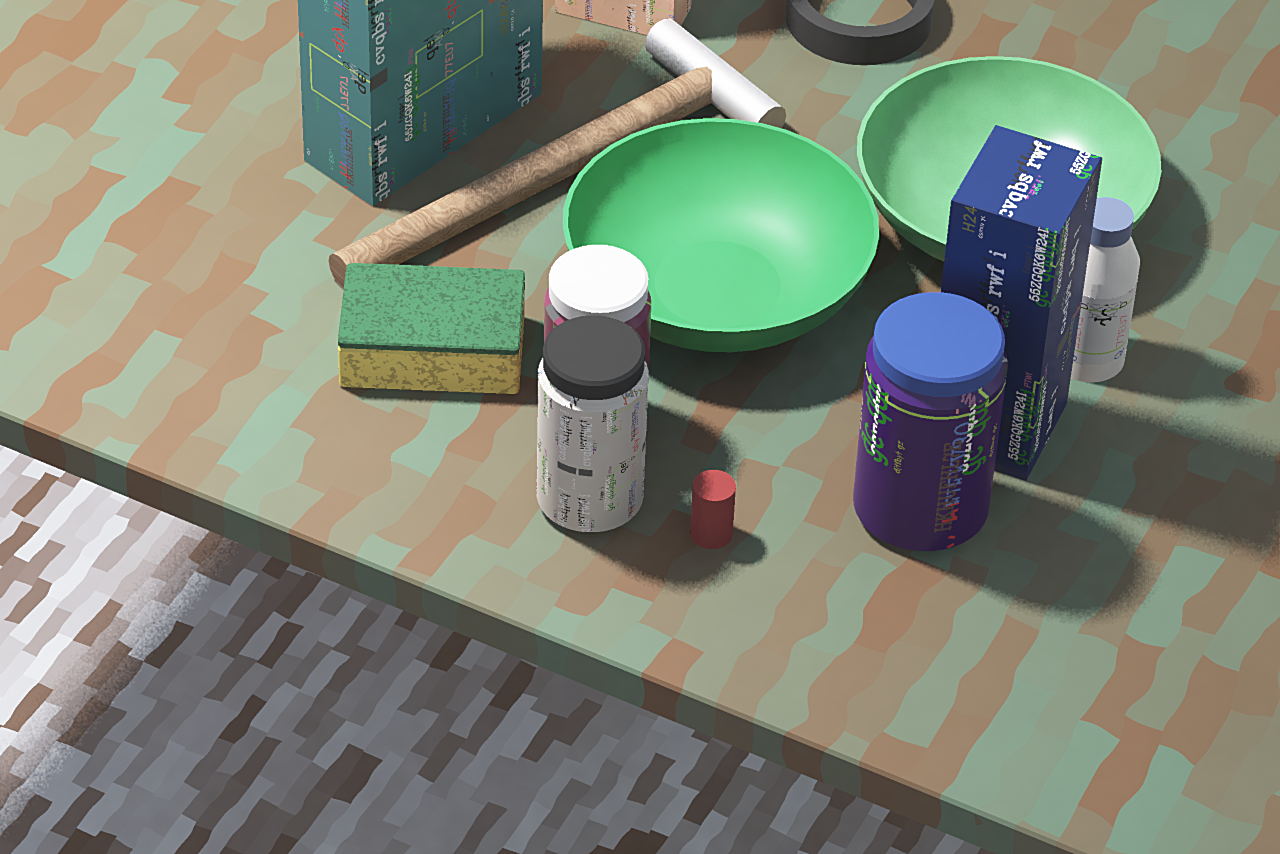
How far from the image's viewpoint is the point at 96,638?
10.413 feet

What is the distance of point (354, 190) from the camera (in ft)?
8.362

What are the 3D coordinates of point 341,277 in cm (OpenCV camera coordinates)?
(-18.3, -9.1, 248.4)

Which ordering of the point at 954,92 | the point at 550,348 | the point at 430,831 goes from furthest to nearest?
the point at 430,831 > the point at 954,92 > the point at 550,348

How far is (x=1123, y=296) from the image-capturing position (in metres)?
2.406

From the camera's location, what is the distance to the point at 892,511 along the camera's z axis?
91.54 inches

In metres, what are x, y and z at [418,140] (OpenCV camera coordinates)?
(-0.139, -0.180, 2.544)

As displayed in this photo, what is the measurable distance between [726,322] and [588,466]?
0.677ft

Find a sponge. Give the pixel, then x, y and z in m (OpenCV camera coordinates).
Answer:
[431,328], at (-0.124, -0.059, 2.411)

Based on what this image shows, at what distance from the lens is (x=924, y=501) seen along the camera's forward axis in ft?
7.583

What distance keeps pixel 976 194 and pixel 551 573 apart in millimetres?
326

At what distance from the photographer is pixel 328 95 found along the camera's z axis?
8.242ft

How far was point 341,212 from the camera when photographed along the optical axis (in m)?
2.540

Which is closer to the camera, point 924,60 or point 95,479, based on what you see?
point 95,479

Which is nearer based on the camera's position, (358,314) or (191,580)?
(358,314)

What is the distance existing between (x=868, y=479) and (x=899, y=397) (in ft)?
0.260

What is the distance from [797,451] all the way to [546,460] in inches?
6.63

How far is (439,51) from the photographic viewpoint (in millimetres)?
2511

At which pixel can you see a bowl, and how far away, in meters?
(729,229), 2.531 meters
